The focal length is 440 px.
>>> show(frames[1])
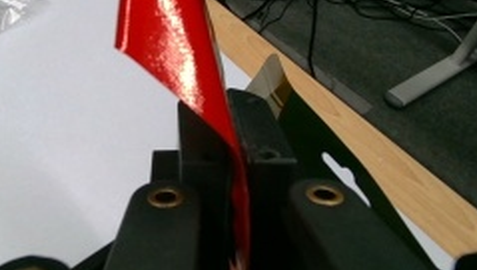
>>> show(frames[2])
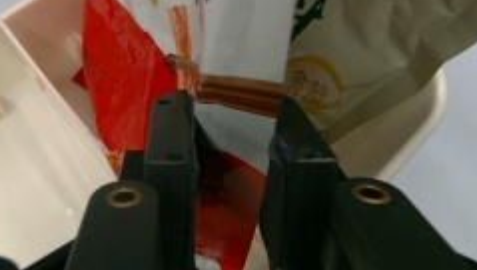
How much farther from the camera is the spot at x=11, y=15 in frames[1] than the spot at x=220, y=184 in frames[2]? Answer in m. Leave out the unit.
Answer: 0.32
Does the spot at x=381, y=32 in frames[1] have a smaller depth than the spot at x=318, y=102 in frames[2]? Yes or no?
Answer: no
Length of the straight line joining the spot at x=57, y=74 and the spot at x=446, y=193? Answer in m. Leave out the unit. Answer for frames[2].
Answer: 0.20
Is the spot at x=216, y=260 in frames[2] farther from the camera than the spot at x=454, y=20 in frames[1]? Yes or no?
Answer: no
